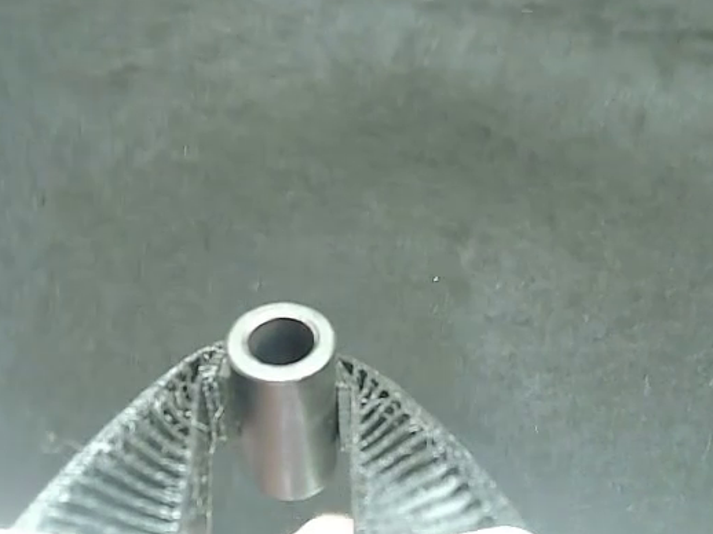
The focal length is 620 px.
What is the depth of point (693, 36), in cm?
22.7
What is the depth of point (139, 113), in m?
0.250
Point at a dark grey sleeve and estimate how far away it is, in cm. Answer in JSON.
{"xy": [281, 408], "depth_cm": 11.5}
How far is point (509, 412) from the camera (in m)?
0.238
